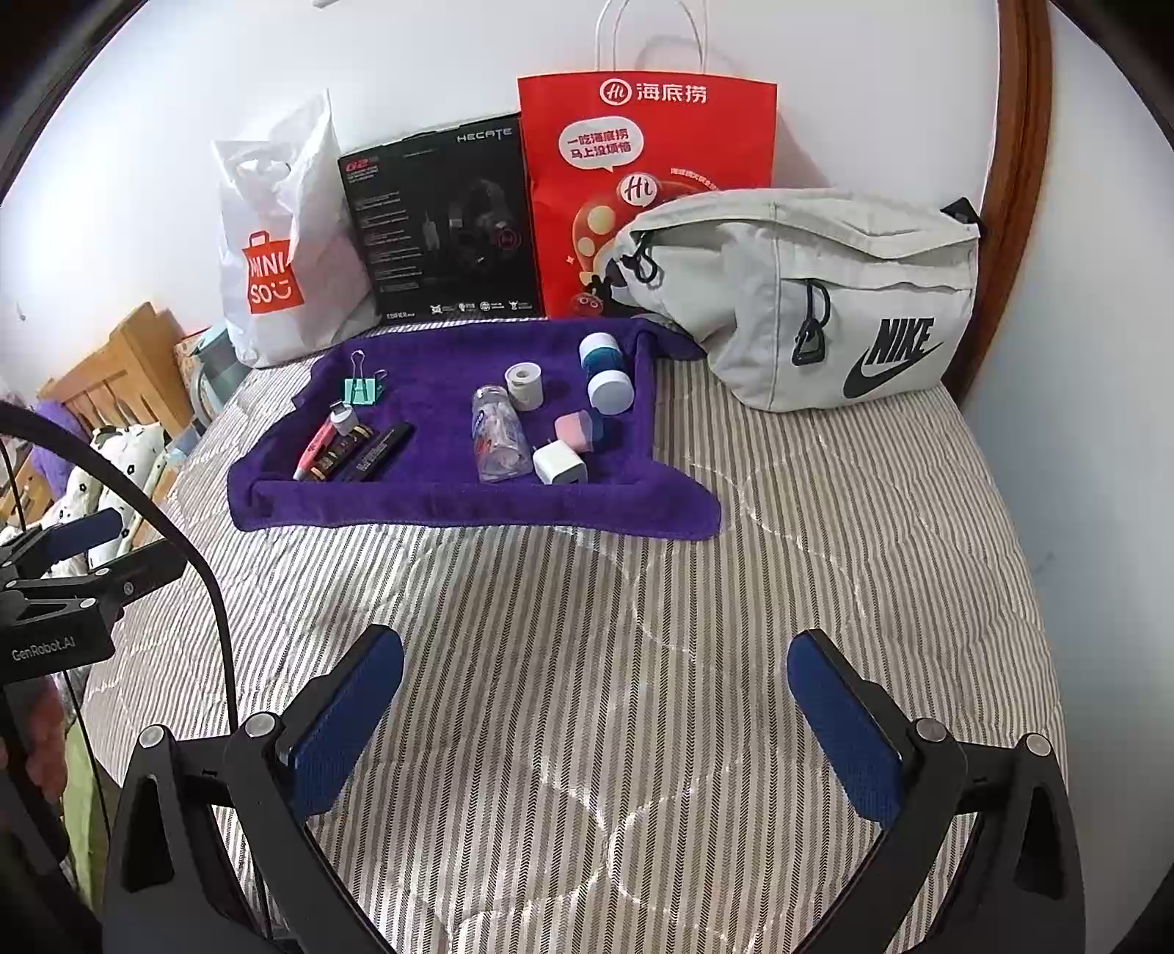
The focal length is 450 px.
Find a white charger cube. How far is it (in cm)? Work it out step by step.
Position in the image: (560, 463)
Opposite edges: (533, 465), (582, 460)
Apparent size = sqrt((582 - 533)**2 + (465 - 460)**2) = 49 px
True size ~ 3.4 cm
Distance = focal length * true size / apparent size = 450 * 3.4 / 49 = 31.2 cm
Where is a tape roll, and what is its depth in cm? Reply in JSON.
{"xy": [525, 384], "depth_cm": 35.1}
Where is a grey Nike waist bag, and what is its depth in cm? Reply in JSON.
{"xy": [808, 294], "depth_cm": 27.8}
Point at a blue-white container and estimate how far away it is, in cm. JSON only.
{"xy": [606, 373], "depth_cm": 34.5}
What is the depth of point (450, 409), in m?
0.380
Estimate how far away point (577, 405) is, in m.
0.373
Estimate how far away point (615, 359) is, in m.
0.361
